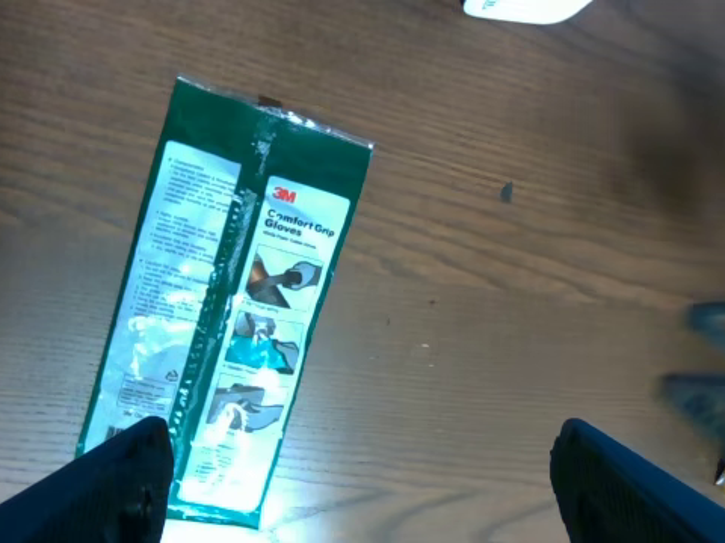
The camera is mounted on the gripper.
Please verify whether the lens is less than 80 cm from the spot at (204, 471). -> yes
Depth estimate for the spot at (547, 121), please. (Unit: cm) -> The distance between the lens and the spot at (547, 121) is 39 cm.
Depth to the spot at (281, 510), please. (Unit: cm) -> From the lens, the spot at (281, 510) is about 39 cm away.
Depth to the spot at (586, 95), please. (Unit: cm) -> The spot at (586, 95) lies at roughly 40 cm from the camera.
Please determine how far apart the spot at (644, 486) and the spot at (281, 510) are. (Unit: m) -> The vector from the spot at (644, 486) to the spot at (281, 510) has a length of 0.37 m.
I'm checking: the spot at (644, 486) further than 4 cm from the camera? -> yes
